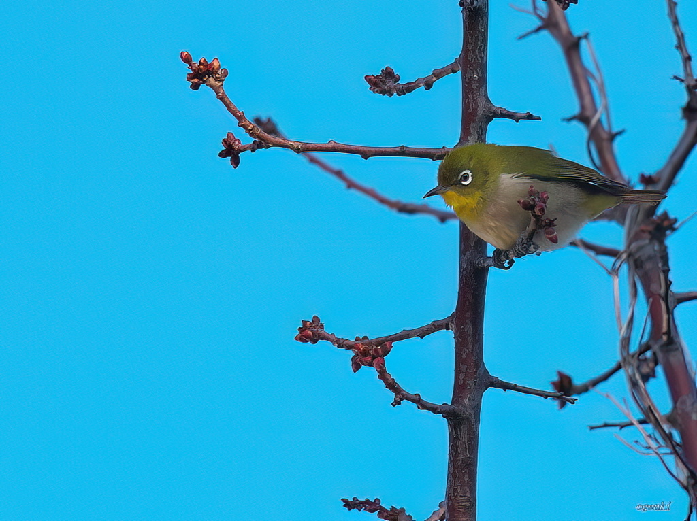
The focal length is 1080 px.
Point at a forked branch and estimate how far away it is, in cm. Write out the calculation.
Location: (268, 141)
Endpoints: (186, 79), (442, 158)
Apparent size = √((442 − 186)² + (158 − 79)²) = 268 px
Physical size ≈ 10.5 cm
Distance from the camera = focal length × physical size / apparent size = 1080 × 10.5 / 268 = 42.3 cm
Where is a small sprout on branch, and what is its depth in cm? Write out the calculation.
Location: (400, 89)
Endpoints: (370, 87), (459, 69)
Apparent size = √((459 − 370)² + (87 − 69)²) = 91 px
Physical size ≈ 4.0 cm
Distance from the camera = focal length × physical size / apparent size = 1080 × 4.0 / 91 = 47.5 cm
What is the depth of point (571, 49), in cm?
53.7
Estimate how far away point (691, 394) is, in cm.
42.8
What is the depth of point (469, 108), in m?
0.451
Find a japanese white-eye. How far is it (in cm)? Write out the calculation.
Location: (512, 180)
Endpoints: (430, 191), (664, 197)
Apparent size = √((664 − 430)² + (197 − 191)²) = 234 px
Physical size ≈ 11.6 cm
Distance from the camera = focal length × physical size / apparent size = 1080 × 11.6 / 234 = 53.5 cm
